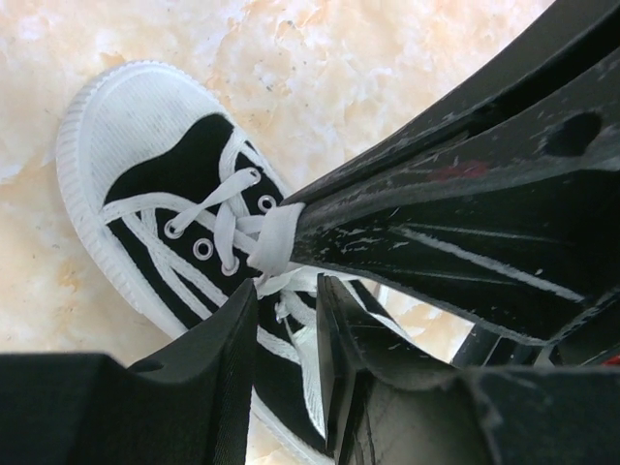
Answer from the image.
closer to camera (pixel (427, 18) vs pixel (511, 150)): Pixel (511, 150).
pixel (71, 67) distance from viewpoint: 8.4 inches.
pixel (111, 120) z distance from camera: 7.0 inches.
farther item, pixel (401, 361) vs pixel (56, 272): Pixel (56, 272).
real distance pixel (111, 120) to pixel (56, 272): 3.1 inches.
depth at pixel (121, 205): 6.9 inches.
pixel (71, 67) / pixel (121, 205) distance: 3.7 inches.
